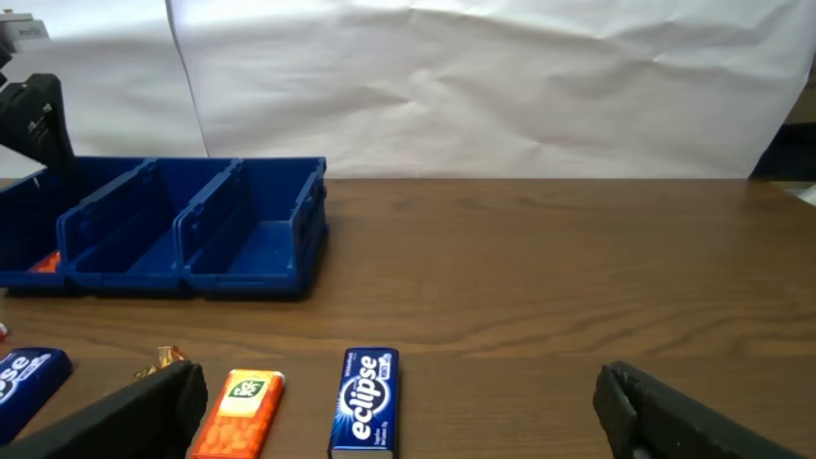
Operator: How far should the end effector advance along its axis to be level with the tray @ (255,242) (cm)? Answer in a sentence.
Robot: Looking down the gripper's axis, the fingertips are behind the tray @ (255,242) by 32.3 centimeters.
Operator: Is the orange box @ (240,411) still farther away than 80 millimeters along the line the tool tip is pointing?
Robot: Yes.
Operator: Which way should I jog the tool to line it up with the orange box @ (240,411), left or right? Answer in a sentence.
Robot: To grasp the orange box @ (240,411), the jaws have to slide left.
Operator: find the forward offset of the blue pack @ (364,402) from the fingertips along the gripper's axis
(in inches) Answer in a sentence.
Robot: Looking down the gripper's axis, the fingertips are behind the blue pack @ (364,402) by 4.1 inches.
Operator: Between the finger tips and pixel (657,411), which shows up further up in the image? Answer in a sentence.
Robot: The finger tips are further up in the image.
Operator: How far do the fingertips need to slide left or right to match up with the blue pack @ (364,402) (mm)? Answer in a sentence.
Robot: The arm's lateral step to align the jaws with the blue pack @ (364,402) is 28 millimeters to the left.
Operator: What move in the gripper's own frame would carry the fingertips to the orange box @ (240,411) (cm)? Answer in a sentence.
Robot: The fingertips will meet the orange box @ (240,411) after a gripper-frame move of 10.7 centimeters to the left, 15.1 centimeters down and 10.4 centimeters forward.
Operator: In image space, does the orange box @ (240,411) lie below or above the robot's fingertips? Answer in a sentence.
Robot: The orange box @ (240,411) appears below the robot's fingertips in the image.
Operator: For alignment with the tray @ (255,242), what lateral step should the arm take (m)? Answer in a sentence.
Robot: Compared with the fingertips, the tray @ (255,242) sits off to the side by 0.172 meters to the left.
